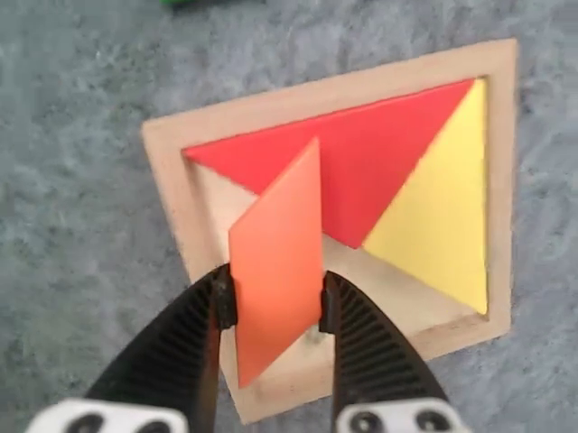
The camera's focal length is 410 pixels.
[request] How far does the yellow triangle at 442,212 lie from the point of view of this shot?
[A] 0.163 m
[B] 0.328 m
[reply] [A] 0.163 m
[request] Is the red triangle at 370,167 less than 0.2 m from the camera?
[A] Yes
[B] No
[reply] [A] Yes
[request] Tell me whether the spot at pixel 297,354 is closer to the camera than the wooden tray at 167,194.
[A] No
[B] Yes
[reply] [A] No
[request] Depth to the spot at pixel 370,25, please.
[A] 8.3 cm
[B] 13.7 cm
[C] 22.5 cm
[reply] [B] 13.7 cm
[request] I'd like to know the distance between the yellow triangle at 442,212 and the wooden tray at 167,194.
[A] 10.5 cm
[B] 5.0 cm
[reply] [A] 10.5 cm
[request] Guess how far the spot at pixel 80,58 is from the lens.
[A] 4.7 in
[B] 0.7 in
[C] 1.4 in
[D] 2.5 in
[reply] [A] 4.7 in
